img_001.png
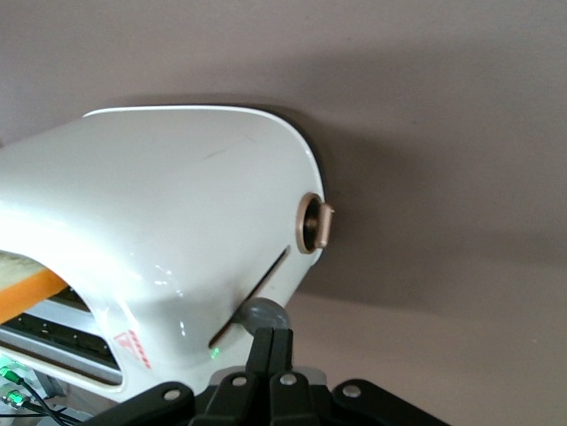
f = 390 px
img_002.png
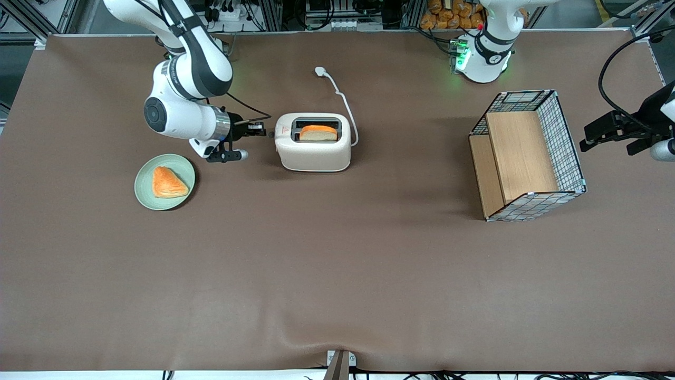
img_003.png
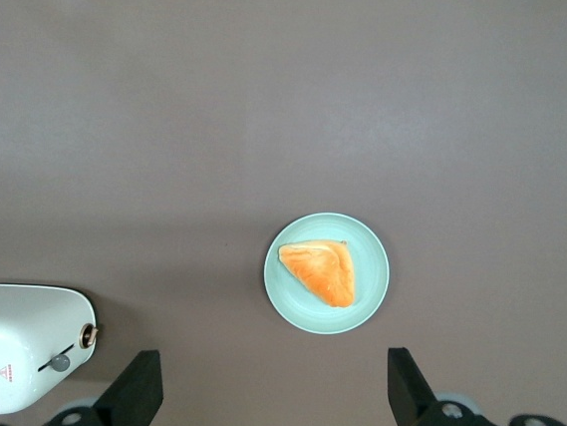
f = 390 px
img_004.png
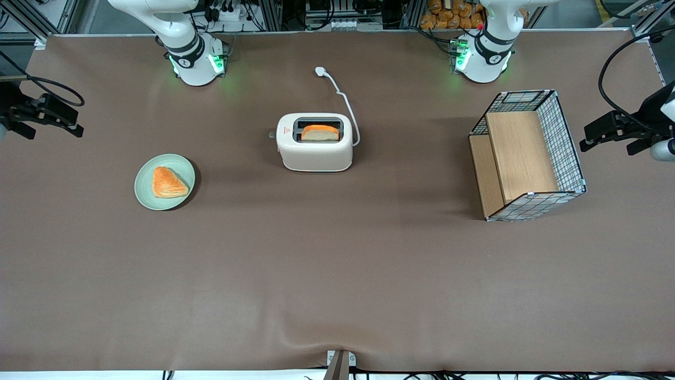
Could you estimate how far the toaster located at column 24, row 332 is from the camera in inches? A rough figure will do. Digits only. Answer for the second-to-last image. 20
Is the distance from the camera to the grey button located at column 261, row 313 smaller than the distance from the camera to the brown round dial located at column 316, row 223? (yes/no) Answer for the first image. yes
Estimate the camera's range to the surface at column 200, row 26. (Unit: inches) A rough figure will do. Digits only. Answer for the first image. 10
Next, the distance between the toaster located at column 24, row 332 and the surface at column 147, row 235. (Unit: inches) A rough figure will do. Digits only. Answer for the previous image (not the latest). 8
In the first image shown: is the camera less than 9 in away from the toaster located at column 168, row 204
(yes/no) yes
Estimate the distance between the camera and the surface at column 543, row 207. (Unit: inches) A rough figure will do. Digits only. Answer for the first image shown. 9
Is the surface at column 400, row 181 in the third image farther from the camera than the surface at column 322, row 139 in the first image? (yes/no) yes
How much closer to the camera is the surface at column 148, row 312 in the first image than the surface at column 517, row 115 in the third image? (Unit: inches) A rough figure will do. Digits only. 17
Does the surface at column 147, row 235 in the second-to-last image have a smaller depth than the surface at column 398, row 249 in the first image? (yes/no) no
